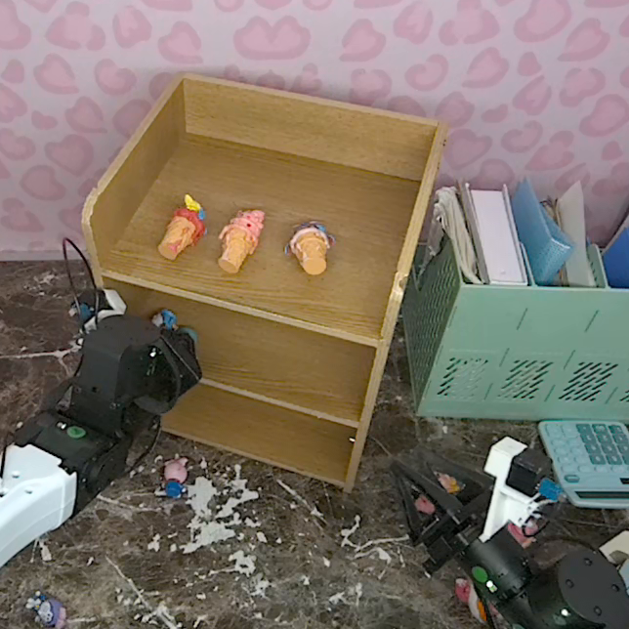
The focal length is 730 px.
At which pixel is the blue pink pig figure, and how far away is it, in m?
(176, 470), 0.953 m
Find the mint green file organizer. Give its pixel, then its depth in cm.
(479, 350), 90.9 cm
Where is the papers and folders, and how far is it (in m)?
(509, 234), 0.881 m
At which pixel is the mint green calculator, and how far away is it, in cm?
(602, 464), 96.2 cm
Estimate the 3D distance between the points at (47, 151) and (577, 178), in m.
0.841
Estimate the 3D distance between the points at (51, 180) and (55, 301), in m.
0.194
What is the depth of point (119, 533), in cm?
92.9
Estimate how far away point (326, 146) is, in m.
0.866
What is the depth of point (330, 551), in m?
0.910
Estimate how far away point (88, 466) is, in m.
0.598
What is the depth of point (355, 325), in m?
0.725
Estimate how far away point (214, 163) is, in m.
0.894
